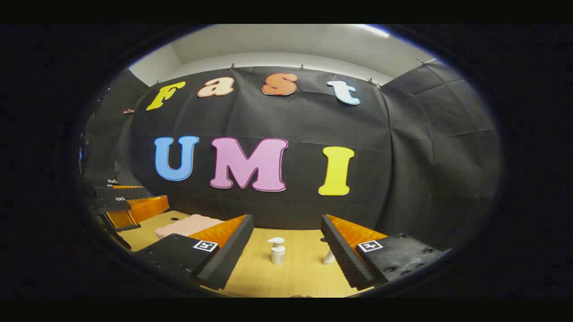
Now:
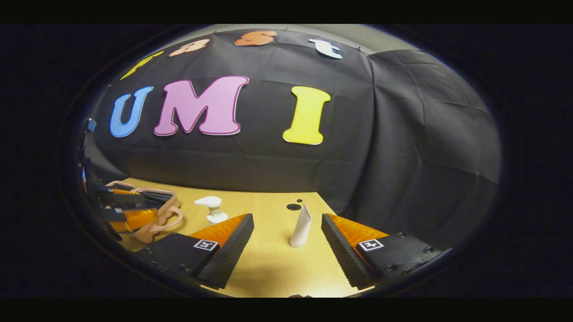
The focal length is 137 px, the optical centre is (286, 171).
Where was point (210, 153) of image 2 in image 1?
[261, 203]
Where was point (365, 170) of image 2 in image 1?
[385, 207]
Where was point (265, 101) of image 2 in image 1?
[304, 164]
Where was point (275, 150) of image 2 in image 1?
[312, 199]
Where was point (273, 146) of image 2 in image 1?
[311, 196]
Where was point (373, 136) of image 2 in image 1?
[390, 177]
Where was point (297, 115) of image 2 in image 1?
[329, 173]
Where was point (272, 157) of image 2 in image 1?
[311, 207]
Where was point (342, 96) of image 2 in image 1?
[364, 149]
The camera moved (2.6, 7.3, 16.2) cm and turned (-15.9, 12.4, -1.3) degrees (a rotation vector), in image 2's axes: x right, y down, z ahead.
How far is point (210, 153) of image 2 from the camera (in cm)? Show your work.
Same point in image 1: (261, 203)
Lens distortion: too large to triangulate
Estimated depth ~ 44.1 cm
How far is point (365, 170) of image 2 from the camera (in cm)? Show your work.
Same point in image 1: (385, 207)
Lens distortion: too large to triangulate
Estimated depth ~ 64.3 cm
